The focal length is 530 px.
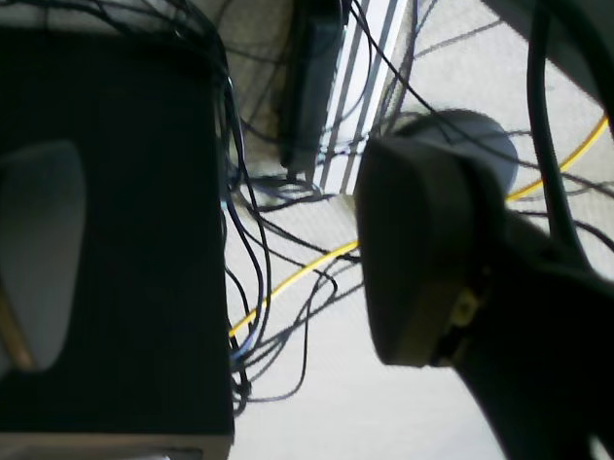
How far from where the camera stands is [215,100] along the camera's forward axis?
517 mm

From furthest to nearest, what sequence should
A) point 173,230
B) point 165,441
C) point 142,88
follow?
point 142,88, point 173,230, point 165,441

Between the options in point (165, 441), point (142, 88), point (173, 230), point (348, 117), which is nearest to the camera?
point (165, 441)

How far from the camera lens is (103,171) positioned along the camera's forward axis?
1.297ft

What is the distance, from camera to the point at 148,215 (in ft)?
1.213

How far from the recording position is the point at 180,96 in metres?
0.502

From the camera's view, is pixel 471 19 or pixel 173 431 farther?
pixel 471 19

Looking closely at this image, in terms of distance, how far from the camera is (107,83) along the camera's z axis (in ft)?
1.635

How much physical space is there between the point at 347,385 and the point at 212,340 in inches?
35.43

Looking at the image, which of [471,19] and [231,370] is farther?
[471,19]

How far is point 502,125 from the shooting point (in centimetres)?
77.9

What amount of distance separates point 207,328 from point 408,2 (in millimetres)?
490

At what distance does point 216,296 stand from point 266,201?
436mm

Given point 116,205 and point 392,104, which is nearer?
point 116,205

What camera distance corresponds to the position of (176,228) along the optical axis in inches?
14.41

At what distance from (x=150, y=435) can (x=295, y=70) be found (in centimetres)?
47.8

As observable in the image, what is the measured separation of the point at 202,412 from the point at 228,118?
408 mm

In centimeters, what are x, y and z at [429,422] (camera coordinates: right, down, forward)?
(27.0, 43.6, 127.0)

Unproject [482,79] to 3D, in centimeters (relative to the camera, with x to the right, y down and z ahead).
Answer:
(22.8, -20.1, 73.1)

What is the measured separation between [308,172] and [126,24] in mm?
302

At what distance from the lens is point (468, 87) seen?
0.733 metres

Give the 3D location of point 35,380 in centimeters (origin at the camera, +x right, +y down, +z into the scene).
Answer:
(-14.0, 7.8, 26.0)

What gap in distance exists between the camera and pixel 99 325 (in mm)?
293
